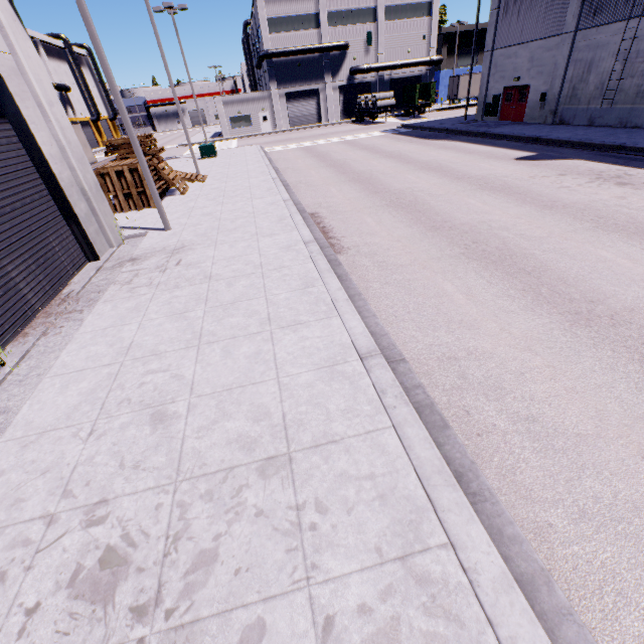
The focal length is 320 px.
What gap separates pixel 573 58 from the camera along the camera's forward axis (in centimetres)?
2048

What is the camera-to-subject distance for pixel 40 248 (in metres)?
7.87

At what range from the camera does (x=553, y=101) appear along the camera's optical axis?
72.4 feet

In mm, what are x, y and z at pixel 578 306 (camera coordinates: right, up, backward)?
(4545, 277, -5715)

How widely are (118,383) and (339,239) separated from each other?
6.81 m

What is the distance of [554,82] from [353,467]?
29779 mm

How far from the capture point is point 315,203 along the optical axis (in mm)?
13172

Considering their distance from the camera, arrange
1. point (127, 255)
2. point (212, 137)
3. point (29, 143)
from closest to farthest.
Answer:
point (29, 143)
point (127, 255)
point (212, 137)

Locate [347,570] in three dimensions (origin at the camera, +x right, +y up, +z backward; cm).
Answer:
(21, -207, -269)

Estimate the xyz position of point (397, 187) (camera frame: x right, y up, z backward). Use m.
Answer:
(3.27, 5.78, -13.85)

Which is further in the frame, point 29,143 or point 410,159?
point 410,159

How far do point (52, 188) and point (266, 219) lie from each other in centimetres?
585

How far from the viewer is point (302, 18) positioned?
140 ft

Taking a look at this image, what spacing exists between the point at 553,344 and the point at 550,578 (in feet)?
11.1

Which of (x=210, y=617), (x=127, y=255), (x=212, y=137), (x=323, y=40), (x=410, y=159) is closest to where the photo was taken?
(x=210, y=617)

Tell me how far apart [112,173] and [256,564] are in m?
16.1

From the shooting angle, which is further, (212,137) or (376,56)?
(212,137)

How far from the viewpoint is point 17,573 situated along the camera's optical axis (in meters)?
2.95

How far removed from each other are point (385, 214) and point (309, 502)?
32.3 ft

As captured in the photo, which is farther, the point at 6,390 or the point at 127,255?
the point at 127,255

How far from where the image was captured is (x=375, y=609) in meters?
2.47

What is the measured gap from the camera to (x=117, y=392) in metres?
4.78

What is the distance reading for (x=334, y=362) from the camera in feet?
15.8
